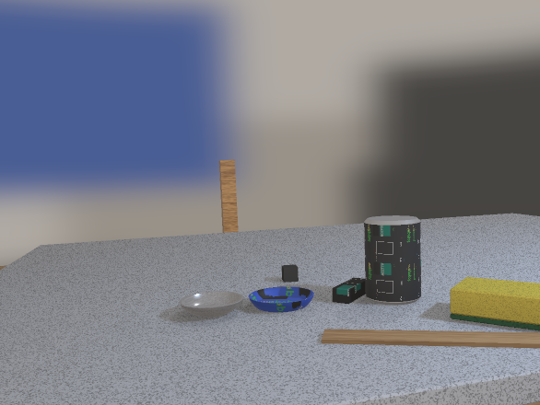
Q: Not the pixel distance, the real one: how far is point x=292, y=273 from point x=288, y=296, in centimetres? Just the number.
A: 11
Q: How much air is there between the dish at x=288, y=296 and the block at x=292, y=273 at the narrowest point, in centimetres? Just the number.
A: 9
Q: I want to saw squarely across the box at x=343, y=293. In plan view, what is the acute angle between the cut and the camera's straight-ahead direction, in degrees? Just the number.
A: 57
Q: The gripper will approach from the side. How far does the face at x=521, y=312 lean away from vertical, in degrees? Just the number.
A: 0
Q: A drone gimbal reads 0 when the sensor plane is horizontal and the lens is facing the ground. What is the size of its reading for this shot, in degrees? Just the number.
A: 86
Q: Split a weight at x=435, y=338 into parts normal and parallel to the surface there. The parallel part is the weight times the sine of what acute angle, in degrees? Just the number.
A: 2
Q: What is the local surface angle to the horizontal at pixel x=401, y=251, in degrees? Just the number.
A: 90
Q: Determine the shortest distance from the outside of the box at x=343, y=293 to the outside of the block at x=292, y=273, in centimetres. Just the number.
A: 11
